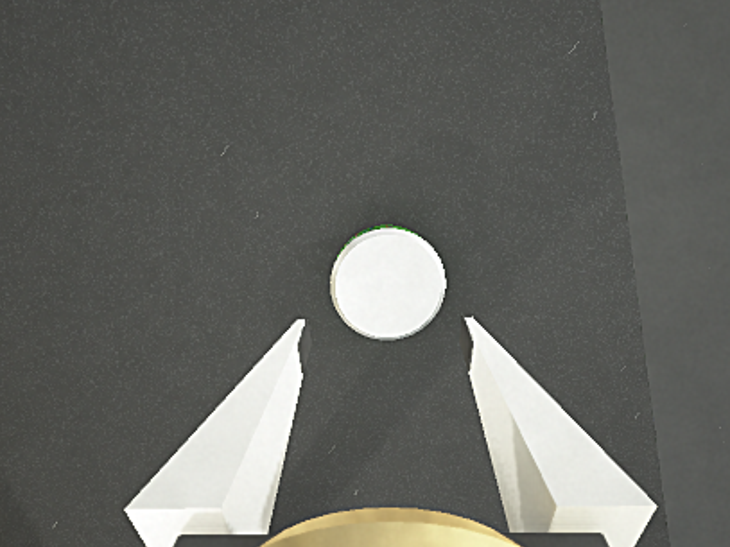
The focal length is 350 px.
1. What is the direct line distance between the spot at pixel (x=298, y=504) and the can at (x=388, y=282)? Give it in inches.
9.5
2. What is the direct line distance between the spot at pixel (x=634, y=436) and the spot at pixel (x=316, y=149)? Give it in inches.
15.2
3. What is the direct line distance between the spot at pixel (x=417, y=375) and the spot at pixel (x=112, y=196)? Give it in inches.
11.2
4. What is the direct line distance between the spot at pixel (x=469, y=452) and the spot at pixel (x=255, y=119)? Give it in inches.
13.4
5. Is the can at (x=388, y=282) or is the spot at pixel (x=634, y=436) the farther one from the camera?
spot at pixel (x=634, y=436)
6. please estimate depth for the spot at pixel (x=298, y=504)
Give it in inches.
13.3
7. Which is at less depth: the spot at pixel (x=316, y=149) or the spot at pixel (x=469, y=452)?
spot at pixel (x=316, y=149)
8. Who is nearer to the camera, the spot at pixel (x=255, y=119) or the spot at pixel (x=417, y=375)?
spot at pixel (x=255, y=119)
